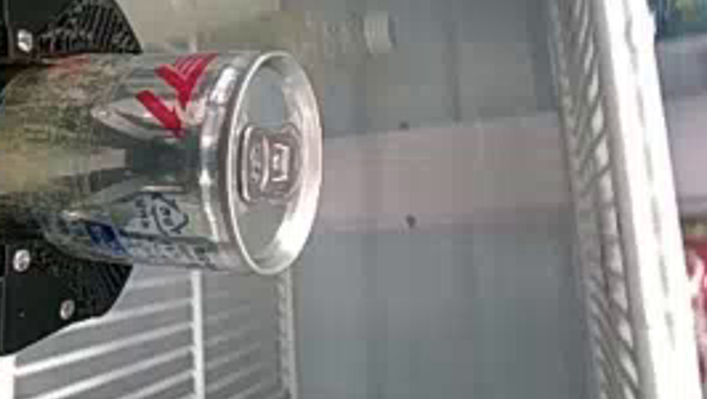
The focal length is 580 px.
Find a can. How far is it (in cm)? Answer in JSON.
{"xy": [139, 158], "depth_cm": 11.7}
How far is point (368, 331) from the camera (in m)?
0.564
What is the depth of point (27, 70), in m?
0.133
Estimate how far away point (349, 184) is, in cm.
57.7
